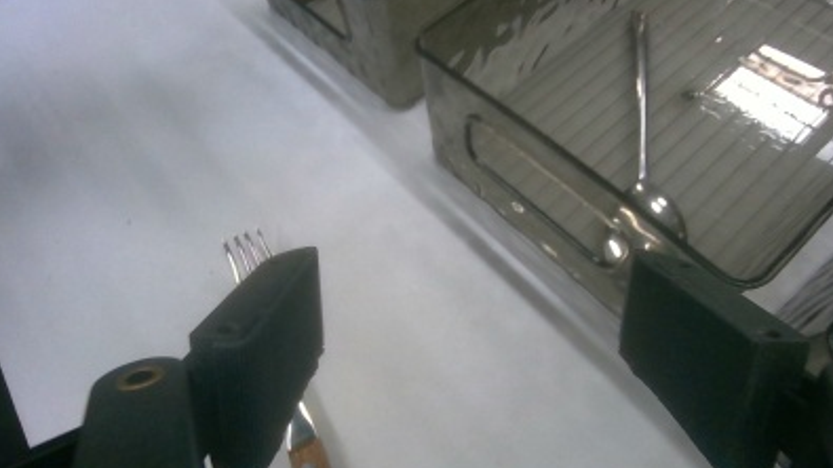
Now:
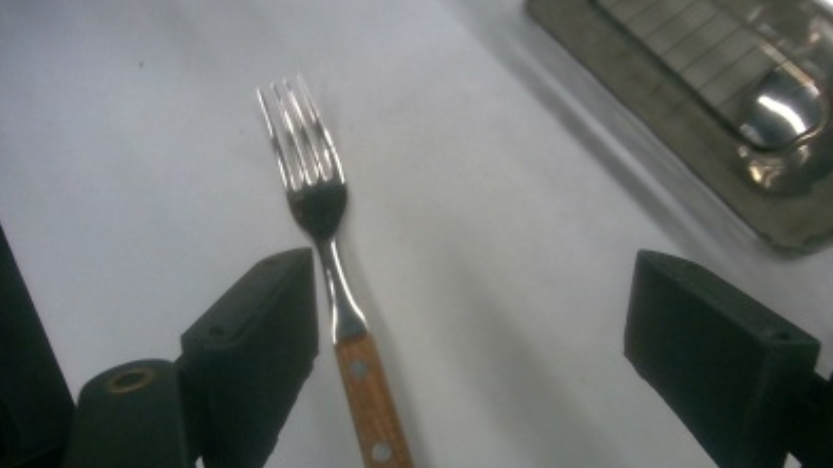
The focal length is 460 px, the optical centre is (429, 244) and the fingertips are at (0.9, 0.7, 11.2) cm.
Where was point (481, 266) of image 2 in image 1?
[411, 370]
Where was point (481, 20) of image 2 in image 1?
[403, 168]
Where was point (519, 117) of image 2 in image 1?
[436, 243]
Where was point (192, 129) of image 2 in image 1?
[169, 273]
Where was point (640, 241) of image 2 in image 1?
[538, 337]
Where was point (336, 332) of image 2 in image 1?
[290, 439]
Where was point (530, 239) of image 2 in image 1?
[449, 344]
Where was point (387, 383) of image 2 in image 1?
out of view
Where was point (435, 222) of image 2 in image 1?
[371, 336]
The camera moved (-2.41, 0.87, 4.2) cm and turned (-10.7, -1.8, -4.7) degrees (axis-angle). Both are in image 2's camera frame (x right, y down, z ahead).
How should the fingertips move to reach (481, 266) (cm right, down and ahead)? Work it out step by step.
Match in image 1: (411, 370)
Lens distortion: small
Corrected for the turn = (411, 370) rotated by (10.7, 1.8, 4.7) degrees = (419, 280)
Shift in x = 419 - 481 = -62 px
Pixels from centre = 419 - 429 = -10 px
Depth = (focal length * move right - pixels from centre * move ahead) / shift = (460 * (-2.41) - (-10) * 4.2) / (-62) = (-1108.6 - (-42)) / (-62) = -1066.6 / (-62) = 17.2 cm
Right of the camera = (x - centre x) * depth / focal length = (481 - 429) * 17.2 / 460 = 1.9 cm
Down from the camera = (y - centre y) * depth / focal length = (266 - 244) * 17.2 / 460 = 0.8 cm
From the fingertips = (right, down, depth) - fingertips = (1.9, 0.8, 17.2) - (0.9, 0.7, 11.2) = (1.0, 0.1, 6.0) cm
Between the fingers? no
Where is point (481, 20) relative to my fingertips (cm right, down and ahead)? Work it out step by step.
Match in image 1: (403, 168)
Lens distortion: small
Corrected for the turn = (403, 168) rotated by (10.7, 1.8, 4.7) degrees = (427, 75)
Shift in y = 75 - 20 = 55 px
Pixels from centre = 75 - 244 = -169 px
Depth = (focal length * move down - pixels from centre * move ahead) / shift = (460 * 0.87 - (-169) * 4.2) / 55 = (400.2 - (-709.8)) / 55 = 1110 / 55 = 20.2 cm
Right of the camera = (x - centre x) * depth / focal length = (481 - 429) * 20.2 / 460 = 2.3 cm
Down from the camera = (y - centre y) * depth / focal length = (20 - 244) * 20.2 / 460 = -9.8 cm
From the fingertips = (right, down, depth) - fingertips = (2.3, -9.8, 20.2) - (0.9, 0.7, 11.2) = (1.4, -10.5, 9.0) cm
Between the fingers? no
